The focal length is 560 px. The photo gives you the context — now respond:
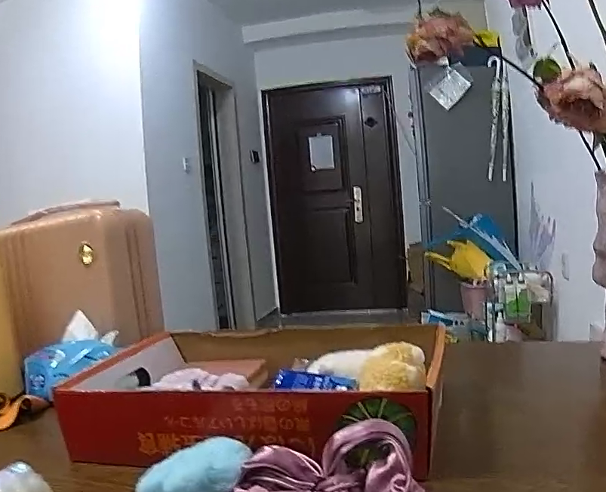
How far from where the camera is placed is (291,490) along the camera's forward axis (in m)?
0.317

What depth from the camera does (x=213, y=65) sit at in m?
4.135

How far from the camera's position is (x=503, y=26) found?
2.836m

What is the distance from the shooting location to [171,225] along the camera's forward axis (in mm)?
3329

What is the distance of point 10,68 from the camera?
3188 millimetres

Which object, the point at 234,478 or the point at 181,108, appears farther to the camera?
the point at 181,108

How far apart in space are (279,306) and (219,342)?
4.579 metres

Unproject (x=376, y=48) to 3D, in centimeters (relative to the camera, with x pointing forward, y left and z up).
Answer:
(484.8, -63.4, 181.5)

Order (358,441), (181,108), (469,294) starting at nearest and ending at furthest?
(358,441) → (469,294) → (181,108)

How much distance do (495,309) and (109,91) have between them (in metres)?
2.368

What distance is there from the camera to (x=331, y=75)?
4.961 m

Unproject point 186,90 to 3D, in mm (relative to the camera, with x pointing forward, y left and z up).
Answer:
(3649, 770, 1072)

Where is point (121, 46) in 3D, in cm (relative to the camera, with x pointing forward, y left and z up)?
(301.1, 102.7, 120.4)

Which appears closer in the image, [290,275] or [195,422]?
[195,422]

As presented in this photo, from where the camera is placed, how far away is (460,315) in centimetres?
300.3

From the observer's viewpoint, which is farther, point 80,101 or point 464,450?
point 80,101

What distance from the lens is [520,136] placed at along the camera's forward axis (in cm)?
278.2

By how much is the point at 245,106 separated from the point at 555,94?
4.477 m

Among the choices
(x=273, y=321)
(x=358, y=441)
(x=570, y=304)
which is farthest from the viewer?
(x=273, y=321)

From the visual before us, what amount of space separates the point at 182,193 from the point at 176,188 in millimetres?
90

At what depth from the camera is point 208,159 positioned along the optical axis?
160.92 inches

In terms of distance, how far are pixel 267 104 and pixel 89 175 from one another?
2.400m

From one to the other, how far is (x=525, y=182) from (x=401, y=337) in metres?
2.338
